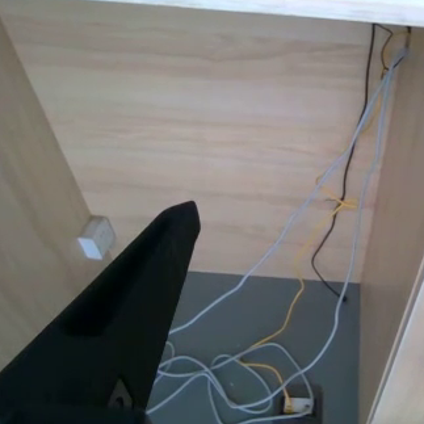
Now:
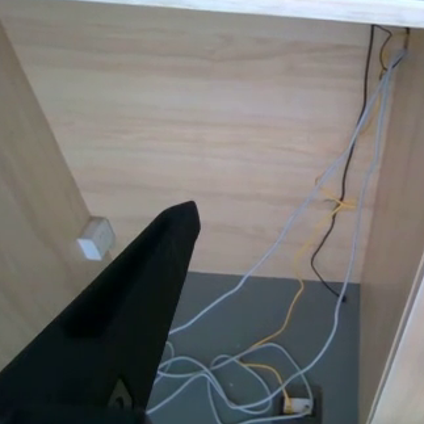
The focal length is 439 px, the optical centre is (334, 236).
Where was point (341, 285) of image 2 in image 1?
[342, 285]
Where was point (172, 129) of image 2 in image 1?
[173, 128]
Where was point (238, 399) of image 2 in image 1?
[238, 399]
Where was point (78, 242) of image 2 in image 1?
[78, 241]
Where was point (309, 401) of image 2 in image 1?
[309, 400]
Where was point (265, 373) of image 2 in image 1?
[266, 372]
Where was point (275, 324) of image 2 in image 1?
[275, 324]
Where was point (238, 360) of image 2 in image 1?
[238, 359]
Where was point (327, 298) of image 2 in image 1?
[328, 298]
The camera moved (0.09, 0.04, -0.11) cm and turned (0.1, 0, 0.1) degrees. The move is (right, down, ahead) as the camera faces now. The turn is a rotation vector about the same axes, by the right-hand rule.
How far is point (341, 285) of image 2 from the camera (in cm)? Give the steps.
Match in image 1: (342, 285)
Lens distortion: small
Corrected for the turn = (342, 285) rotated by (-0.1, 0, -0.1) degrees = (342, 286)
Parallax in x = 342 - 341 = 1 px, too small to triangulate
Depth ≈ 134.1 cm
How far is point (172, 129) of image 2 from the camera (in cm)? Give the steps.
Match in image 1: (173, 128)
Lens distortion: small
Corrected for the turn = (173, 128) rotated by (-0.1, 0, -0.1) degrees = (173, 129)
Parallax in x = 173 - 172 = 1 px, too small to triangulate
Depth ≈ 98.9 cm
